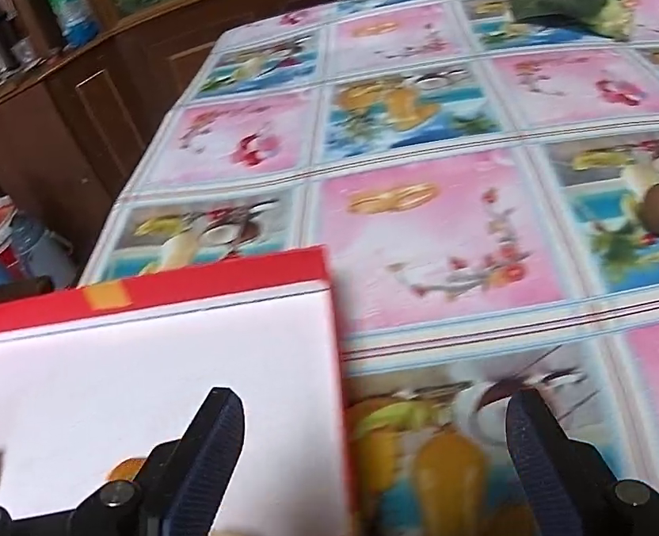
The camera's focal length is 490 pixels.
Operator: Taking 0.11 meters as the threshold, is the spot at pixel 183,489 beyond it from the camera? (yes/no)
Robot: no
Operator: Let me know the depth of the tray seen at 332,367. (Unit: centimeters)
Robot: 21.3 centimeters
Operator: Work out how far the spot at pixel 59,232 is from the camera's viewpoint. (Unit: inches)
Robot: 61.7 inches
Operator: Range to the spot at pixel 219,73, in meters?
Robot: 0.502 meters
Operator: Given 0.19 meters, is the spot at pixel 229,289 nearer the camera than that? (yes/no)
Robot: no
